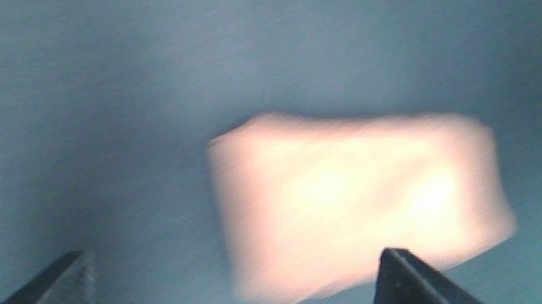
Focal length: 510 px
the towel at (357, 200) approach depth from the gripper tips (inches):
9
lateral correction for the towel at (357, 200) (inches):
4 to the right
